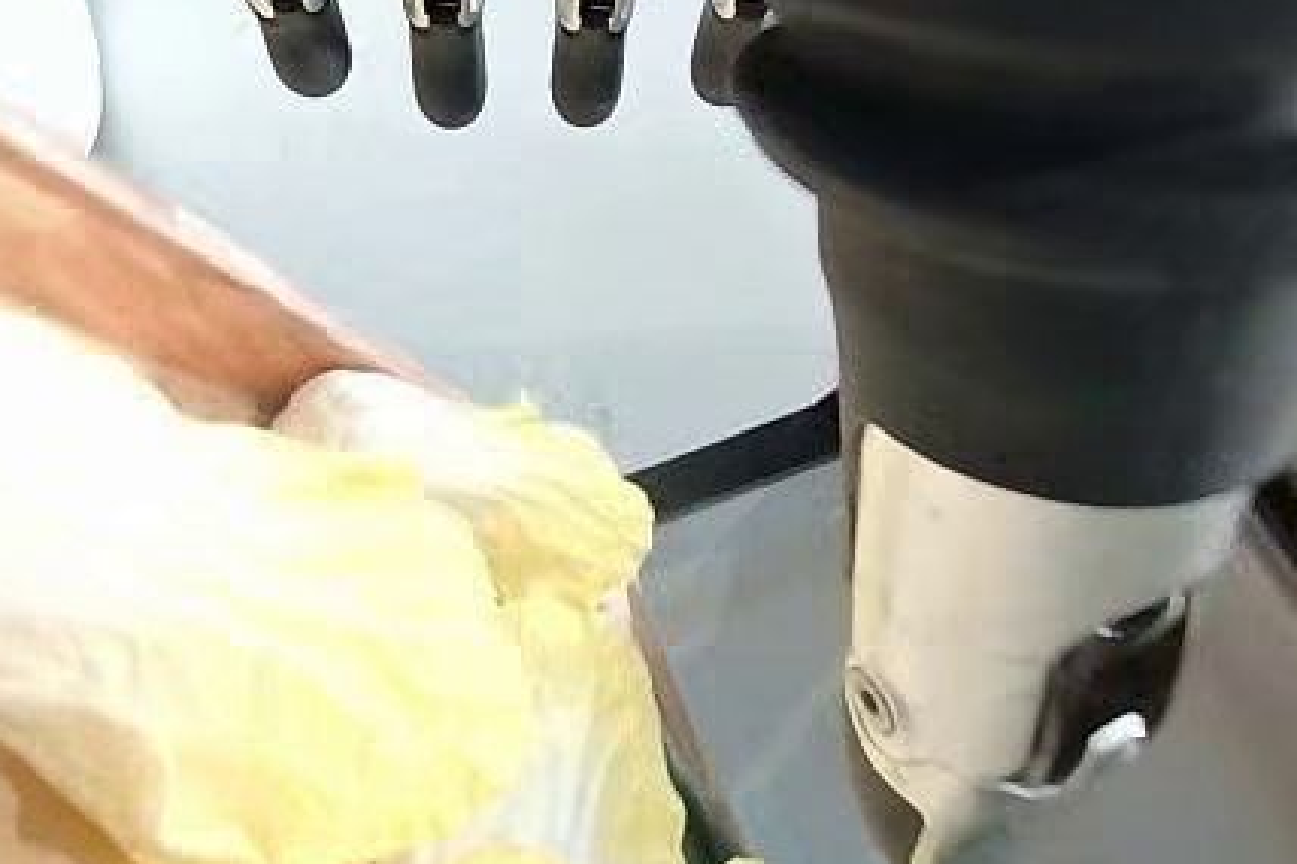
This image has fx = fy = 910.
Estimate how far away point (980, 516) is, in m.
0.066
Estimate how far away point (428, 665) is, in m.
0.204
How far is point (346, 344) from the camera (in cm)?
34.0
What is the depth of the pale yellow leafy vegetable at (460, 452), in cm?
36.0
